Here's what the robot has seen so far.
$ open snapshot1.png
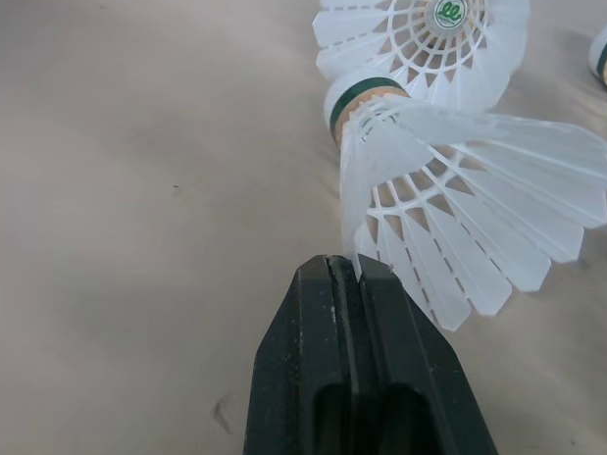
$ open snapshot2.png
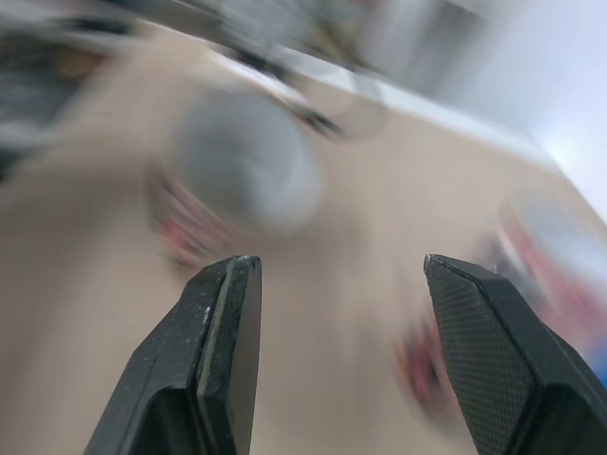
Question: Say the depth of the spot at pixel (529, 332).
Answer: 6.4 centimetres.

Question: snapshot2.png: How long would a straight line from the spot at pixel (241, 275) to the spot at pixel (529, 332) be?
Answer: I'd say 5.3 centimetres.

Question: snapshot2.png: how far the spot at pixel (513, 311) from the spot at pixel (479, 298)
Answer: Approximately 0.6 centimetres.

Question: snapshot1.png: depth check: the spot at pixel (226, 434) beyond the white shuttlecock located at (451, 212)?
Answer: No

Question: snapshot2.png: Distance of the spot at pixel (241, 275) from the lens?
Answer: About 7.8 centimetres from the camera.

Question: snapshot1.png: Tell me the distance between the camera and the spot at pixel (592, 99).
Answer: The spot at pixel (592, 99) sits about 16.8 centimetres away.

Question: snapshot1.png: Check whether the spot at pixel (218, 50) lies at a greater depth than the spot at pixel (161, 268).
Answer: Yes

